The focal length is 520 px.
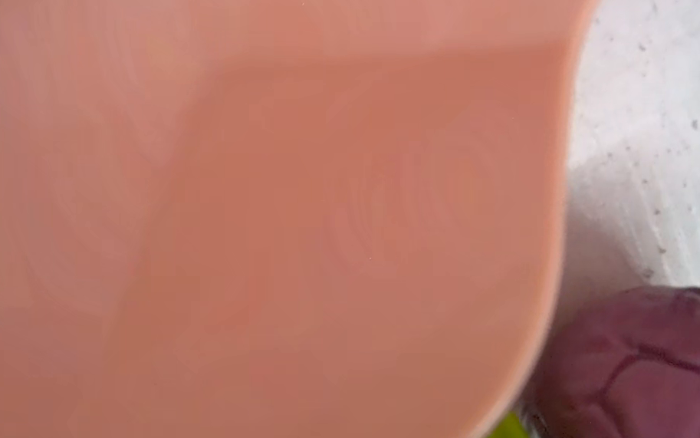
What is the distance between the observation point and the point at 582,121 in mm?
118

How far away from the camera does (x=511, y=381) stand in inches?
1.85

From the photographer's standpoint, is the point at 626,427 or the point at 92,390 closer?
the point at 92,390

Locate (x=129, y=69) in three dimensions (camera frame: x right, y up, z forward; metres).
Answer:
(-0.033, 0.021, 0.079)

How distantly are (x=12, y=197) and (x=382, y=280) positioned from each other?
2.09 inches

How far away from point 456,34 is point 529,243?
0.087 ft

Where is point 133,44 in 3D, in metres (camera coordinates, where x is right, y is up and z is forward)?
(-0.033, 0.025, 0.080)

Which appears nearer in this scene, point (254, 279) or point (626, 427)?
point (254, 279)

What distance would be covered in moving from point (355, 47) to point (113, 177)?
37mm

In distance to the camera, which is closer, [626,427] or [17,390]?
[17,390]

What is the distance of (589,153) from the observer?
0.393 ft

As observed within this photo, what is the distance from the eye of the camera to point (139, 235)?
6.7 cm

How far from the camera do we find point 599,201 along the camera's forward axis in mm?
123

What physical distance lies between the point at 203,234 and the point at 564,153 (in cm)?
4.3

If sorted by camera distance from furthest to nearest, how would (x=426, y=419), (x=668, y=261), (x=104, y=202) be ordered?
(x=668, y=261) → (x=104, y=202) → (x=426, y=419)

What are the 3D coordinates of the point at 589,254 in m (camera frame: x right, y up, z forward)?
(0.058, -0.008, 0.125)

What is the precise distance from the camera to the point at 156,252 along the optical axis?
0.065 metres

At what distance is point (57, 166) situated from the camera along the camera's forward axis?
7.2 cm

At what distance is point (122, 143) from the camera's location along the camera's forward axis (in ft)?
0.243

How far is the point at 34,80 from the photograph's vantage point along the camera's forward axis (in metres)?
0.078

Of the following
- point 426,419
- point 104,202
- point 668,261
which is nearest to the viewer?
point 426,419

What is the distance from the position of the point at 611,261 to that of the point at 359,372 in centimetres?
9.9

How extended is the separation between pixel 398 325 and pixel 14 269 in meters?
0.050
